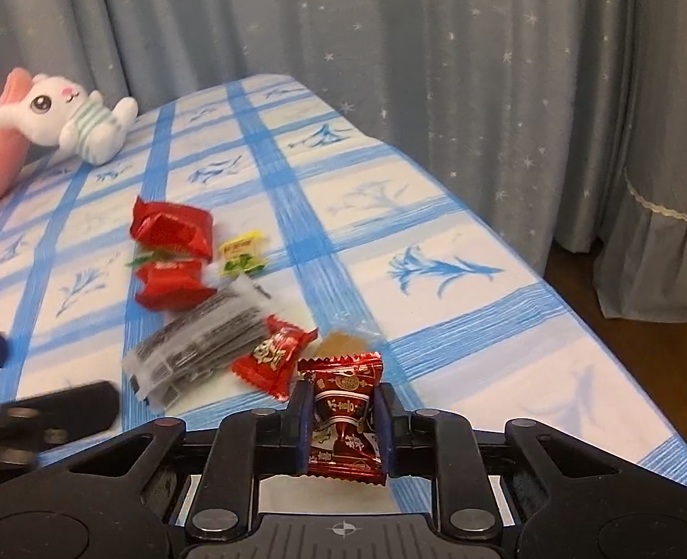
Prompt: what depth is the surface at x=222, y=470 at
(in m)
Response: Approx. 0.070 m

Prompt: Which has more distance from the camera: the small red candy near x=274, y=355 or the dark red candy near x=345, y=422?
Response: The small red candy

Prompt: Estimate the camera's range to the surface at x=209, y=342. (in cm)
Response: Approx. 20.5 cm

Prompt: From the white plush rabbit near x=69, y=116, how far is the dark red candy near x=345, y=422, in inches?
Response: Approx. 20.6 in

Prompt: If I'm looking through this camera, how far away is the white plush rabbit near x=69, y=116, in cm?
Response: Approx. 44.3 cm

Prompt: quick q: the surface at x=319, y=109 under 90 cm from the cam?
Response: Yes

